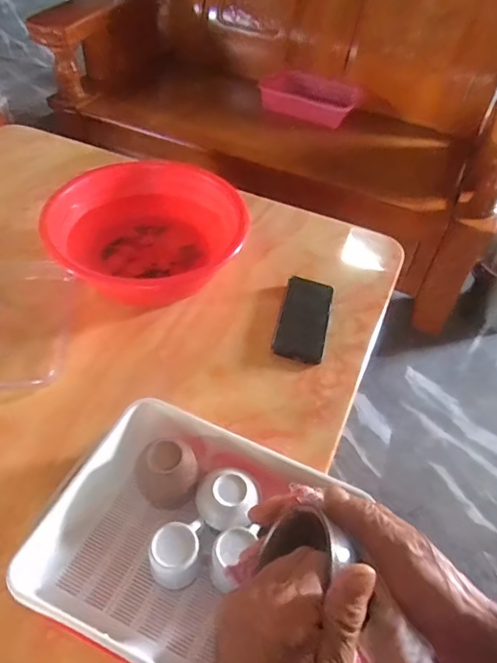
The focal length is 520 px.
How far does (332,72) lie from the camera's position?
5.676 ft

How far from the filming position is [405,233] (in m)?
1.413

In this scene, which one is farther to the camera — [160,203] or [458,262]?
[458,262]

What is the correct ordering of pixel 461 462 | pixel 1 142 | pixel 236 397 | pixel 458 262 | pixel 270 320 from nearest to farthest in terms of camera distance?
pixel 236 397 → pixel 270 320 → pixel 1 142 → pixel 461 462 → pixel 458 262

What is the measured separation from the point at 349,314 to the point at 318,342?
0.094 meters

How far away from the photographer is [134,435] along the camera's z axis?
0.596 m

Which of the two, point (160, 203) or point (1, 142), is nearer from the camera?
point (160, 203)

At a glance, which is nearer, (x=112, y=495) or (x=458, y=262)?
(x=112, y=495)

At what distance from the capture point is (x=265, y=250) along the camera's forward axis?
90.1 cm

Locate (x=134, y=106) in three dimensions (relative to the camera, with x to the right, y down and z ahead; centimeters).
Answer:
(-36.4, -71.7, 166.0)

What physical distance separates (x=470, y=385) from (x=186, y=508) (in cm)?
132.0

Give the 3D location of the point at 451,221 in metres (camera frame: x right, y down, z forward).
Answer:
(0.532, -0.287, 1.359)

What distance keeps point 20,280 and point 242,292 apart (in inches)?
13.43

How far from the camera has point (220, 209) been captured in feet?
2.764

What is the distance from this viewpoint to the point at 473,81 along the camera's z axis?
157.6 centimetres

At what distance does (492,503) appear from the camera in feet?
4.083

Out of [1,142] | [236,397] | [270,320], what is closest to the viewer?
[236,397]

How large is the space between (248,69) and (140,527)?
165.8cm

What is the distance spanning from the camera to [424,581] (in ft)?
0.958

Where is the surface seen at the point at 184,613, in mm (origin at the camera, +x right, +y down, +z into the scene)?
(-63, 275, 506)

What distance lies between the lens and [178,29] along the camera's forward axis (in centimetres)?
181.2

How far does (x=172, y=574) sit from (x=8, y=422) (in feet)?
0.935

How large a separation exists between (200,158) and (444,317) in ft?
2.973
